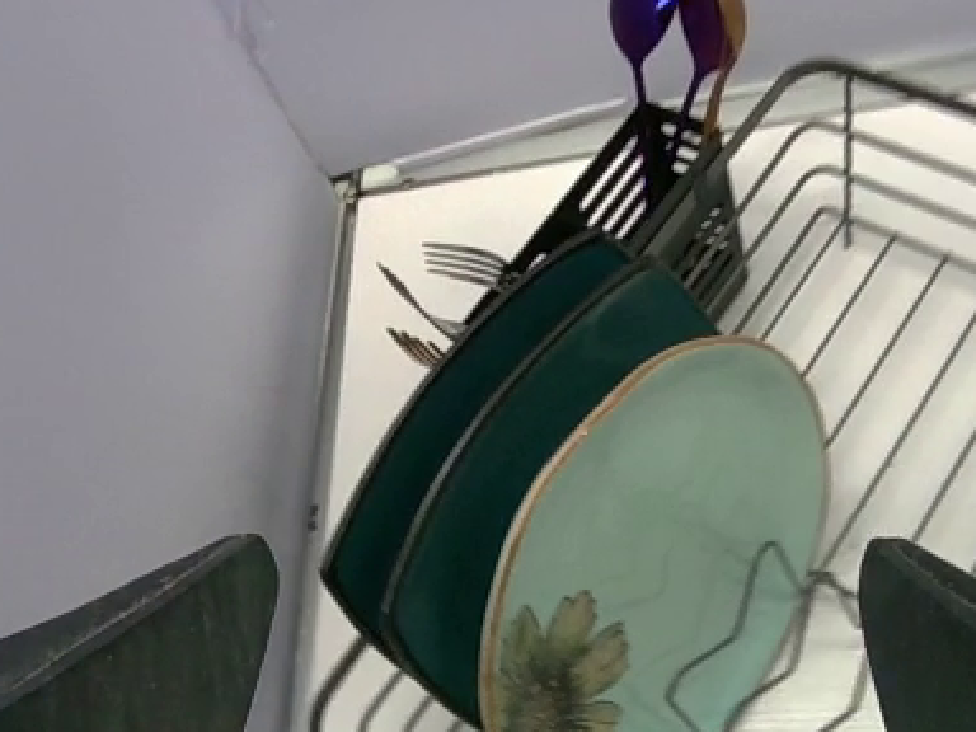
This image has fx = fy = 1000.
Which way should the purple utensil at [644, 1] be pushed to move it toward the nearest side edge of the photo, left or right?
Answer: right
Does the purple utensil at [644, 1] come before or after the image centre in a right-to-left scan?
Answer: before
